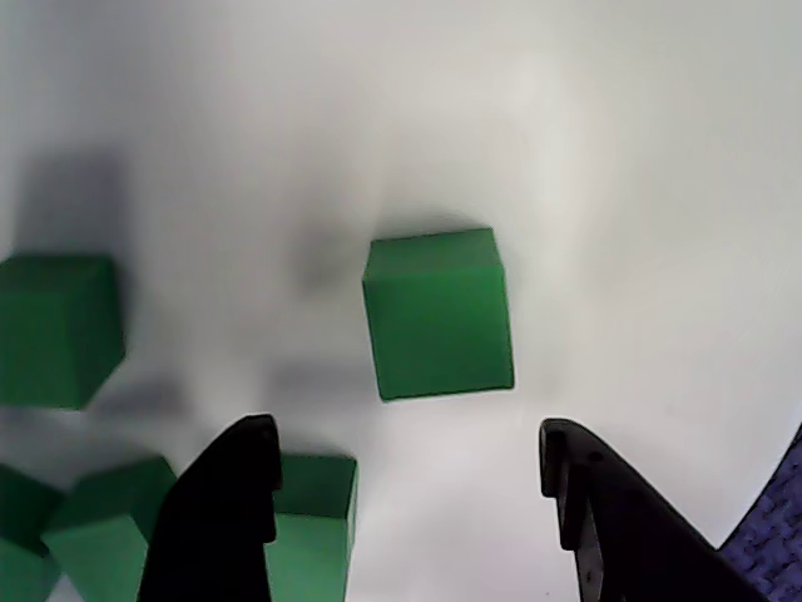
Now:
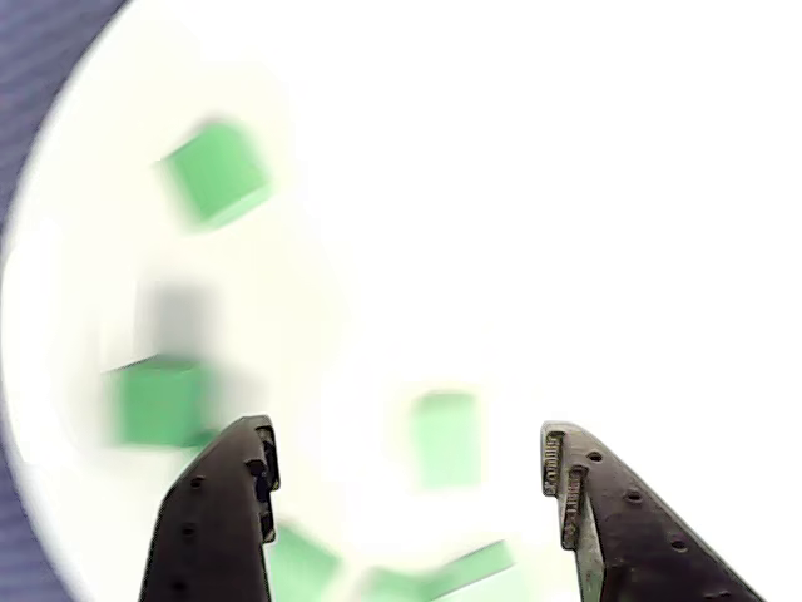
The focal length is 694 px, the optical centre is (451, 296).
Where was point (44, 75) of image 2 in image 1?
out of view
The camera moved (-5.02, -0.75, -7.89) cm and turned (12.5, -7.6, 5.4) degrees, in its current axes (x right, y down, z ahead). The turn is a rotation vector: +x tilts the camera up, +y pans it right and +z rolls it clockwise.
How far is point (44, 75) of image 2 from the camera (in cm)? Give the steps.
Same point in image 1: out of view, so can't triangulate
Depth ≈ 18.5 cm
